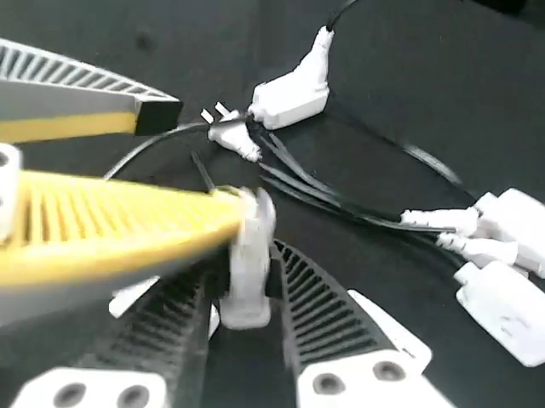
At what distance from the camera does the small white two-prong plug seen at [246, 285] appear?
around 11.5 cm
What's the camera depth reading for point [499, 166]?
around 25.9 cm
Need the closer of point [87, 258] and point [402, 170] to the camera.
point [87, 258]
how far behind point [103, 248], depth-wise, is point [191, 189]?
around 16.8 cm
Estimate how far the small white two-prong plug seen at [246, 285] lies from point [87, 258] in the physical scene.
around 5.7 cm
